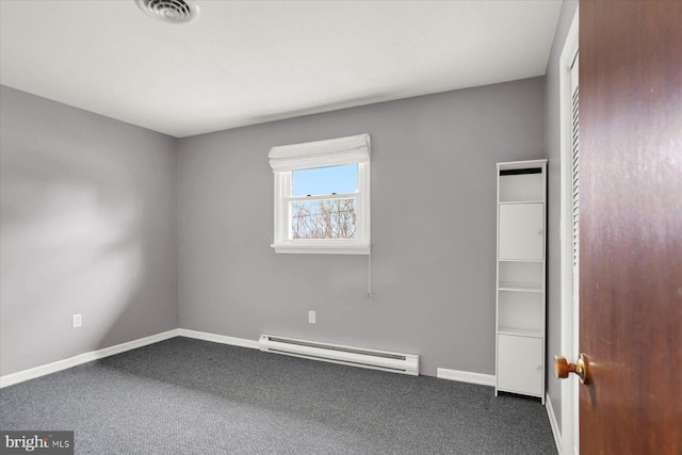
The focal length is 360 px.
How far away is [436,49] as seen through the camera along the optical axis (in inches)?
94.0

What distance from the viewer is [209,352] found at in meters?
3.76

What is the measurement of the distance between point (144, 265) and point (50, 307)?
982mm

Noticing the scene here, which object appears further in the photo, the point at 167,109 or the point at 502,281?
the point at 167,109

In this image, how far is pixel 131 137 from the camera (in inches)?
155

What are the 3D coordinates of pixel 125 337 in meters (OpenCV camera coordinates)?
(-2.31, 1.17, 3.85)

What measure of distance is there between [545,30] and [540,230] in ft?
4.20

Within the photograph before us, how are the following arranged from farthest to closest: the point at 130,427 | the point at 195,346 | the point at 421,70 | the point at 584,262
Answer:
the point at 195,346 > the point at 421,70 > the point at 130,427 > the point at 584,262

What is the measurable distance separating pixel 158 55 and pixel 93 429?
8.07ft

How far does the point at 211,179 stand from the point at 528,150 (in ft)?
10.9

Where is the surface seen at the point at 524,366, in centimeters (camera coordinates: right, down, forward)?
(132, 100, 259)

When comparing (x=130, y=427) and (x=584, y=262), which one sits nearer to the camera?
(x=584, y=262)

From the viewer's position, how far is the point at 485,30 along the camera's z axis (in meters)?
2.18

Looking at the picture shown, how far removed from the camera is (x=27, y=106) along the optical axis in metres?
3.09

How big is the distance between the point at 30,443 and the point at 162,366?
1265 mm

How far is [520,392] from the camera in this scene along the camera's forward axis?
2.61m

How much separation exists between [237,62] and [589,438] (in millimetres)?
2737

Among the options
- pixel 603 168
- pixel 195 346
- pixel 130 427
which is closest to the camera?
pixel 603 168

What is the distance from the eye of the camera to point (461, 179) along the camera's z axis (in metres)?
3.00

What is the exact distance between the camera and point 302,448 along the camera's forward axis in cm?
205

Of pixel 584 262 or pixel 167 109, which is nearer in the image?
pixel 584 262

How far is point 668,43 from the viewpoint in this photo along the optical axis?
1.40ft

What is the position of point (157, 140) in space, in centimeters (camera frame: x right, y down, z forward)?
(-217, -103, 423)
